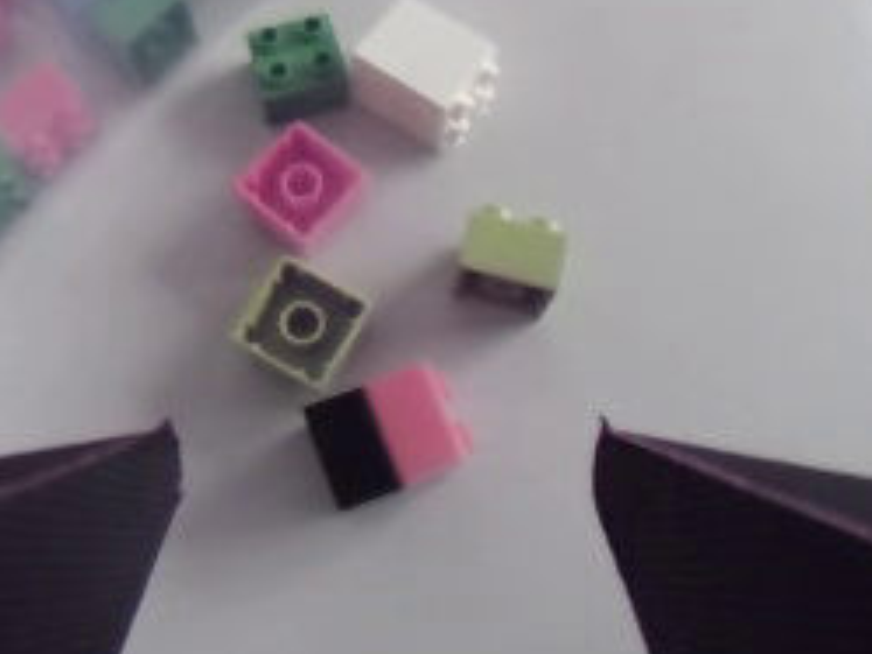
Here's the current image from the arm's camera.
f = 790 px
Q: To grasp the green brick near 295,57, what opening width is needed, in cm? Number only.
A: 3.1
Q: Distance from the green brick near 295,57 to the clamped pink brick near 40,113, in cm? Number only.
A: 9.2
